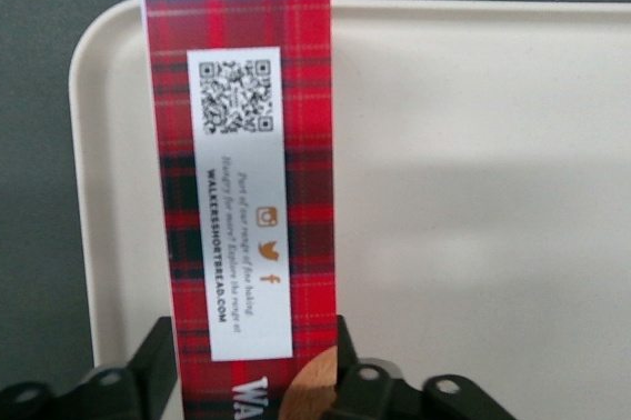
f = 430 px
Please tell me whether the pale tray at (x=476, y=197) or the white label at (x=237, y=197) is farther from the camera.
The pale tray
